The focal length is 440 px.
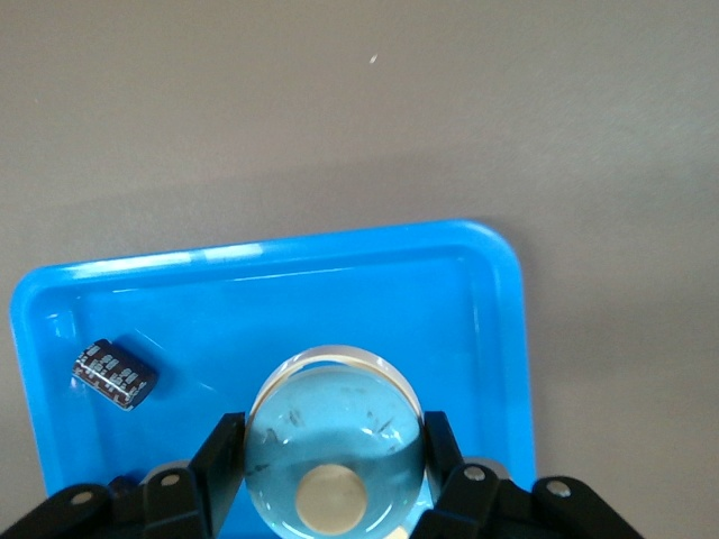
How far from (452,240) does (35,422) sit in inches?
11.72

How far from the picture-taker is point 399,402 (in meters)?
0.13

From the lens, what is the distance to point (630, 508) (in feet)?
0.90

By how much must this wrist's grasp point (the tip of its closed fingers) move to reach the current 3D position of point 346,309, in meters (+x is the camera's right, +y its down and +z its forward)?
(0.001, -0.035, 0.119)

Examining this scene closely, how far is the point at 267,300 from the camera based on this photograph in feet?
0.95

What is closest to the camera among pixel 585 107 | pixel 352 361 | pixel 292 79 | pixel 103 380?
pixel 352 361

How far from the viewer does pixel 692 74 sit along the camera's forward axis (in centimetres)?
23.9

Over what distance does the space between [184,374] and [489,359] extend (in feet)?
0.68

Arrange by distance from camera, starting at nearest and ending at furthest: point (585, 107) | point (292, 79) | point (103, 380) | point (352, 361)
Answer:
point (352, 361) < point (585, 107) < point (292, 79) < point (103, 380)

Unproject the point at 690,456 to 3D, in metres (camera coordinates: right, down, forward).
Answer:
(0.203, 0.114, 0.266)

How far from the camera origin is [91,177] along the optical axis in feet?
0.98

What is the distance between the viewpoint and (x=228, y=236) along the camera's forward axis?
290 mm

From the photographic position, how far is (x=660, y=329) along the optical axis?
0.26 metres

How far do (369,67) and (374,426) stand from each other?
21.9 cm

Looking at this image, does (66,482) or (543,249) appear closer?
(543,249)

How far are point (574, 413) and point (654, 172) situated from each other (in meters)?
0.15

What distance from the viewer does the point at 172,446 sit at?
316 mm

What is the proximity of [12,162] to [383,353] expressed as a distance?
11.57 inches

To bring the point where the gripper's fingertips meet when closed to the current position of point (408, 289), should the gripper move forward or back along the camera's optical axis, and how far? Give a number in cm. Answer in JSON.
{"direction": "forward", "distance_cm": 11.1}

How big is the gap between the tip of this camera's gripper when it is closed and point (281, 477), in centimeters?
4.6

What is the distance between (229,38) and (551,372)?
0.29 metres

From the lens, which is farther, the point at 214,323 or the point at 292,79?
the point at 214,323

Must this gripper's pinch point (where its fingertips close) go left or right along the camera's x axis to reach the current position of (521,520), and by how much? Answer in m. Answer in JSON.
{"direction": "right", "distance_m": 0.048}

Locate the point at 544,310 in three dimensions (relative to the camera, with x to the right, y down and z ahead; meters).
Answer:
(0.112, 0.024, 0.267)

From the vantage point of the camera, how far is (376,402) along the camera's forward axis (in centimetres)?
12.4

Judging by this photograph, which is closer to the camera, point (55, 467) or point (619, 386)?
point (619, 386)

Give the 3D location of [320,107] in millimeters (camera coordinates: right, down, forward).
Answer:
(-26, -102, 270)
